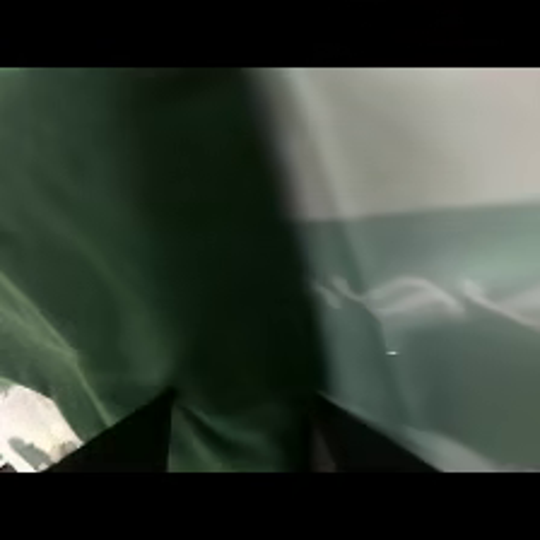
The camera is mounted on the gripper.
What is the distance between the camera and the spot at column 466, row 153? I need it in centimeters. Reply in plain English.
Looking through the camera, the spot at column 466, row 153 is about 10.4 centimeters away.

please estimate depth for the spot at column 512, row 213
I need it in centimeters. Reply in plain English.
The range from the camera to the spot at column 512, row 213 is 10.4 centimeters.

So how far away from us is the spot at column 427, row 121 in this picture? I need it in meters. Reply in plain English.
The spot at column 427, row 121 is at a depth of 0.106 meters.

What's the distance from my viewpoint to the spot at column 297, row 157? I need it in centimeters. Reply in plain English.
The spot at column 297, row 157 appears at a camera distance of 13.3 centimeters.

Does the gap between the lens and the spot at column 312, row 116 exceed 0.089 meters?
yes

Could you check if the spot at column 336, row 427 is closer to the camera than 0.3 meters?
yes

